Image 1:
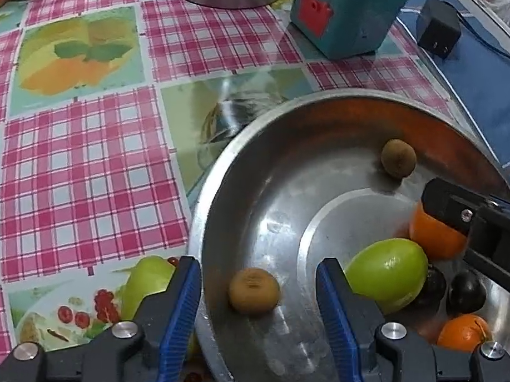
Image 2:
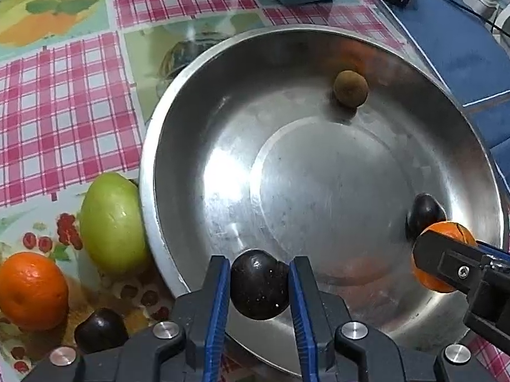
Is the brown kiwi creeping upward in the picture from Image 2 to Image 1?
no
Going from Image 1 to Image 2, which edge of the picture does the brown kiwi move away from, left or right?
left
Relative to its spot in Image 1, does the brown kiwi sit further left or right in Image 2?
right
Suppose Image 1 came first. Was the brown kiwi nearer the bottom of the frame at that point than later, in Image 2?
yes
